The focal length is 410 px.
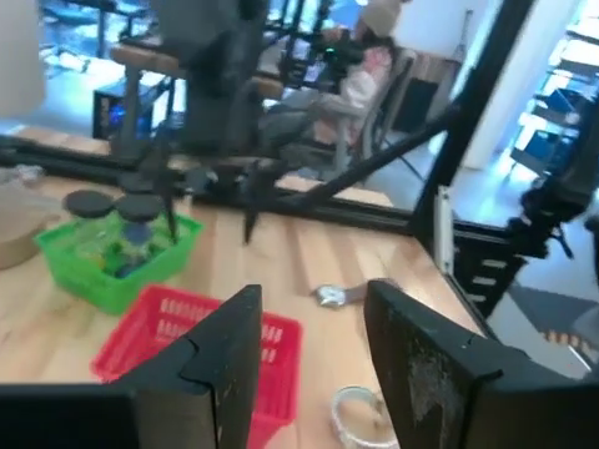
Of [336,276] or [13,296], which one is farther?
[336,276]

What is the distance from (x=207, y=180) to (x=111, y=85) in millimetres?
2156

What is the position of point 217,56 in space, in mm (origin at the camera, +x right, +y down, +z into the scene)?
(-63, -129, 309)

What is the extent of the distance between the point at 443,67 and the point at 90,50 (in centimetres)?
328.3

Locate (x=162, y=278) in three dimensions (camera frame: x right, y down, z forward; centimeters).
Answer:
(-15.8, 6.3, 45.8)

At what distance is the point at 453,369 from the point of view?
2.54 inches

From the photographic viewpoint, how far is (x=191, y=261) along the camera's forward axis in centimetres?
52.0

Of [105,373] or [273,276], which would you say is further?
[273,276]

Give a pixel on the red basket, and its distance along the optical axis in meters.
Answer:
(164, 328), 0.385 meters

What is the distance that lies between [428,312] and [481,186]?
4.187 metres

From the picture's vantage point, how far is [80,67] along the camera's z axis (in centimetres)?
381.7

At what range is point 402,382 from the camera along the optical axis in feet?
0.272

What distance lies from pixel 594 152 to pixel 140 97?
1789mm

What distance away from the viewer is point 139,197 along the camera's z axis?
42.1 cm

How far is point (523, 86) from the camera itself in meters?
3.990

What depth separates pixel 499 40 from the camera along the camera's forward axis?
1.932 feet

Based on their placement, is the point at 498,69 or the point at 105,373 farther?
the point at 498,69

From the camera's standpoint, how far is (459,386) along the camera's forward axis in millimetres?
62
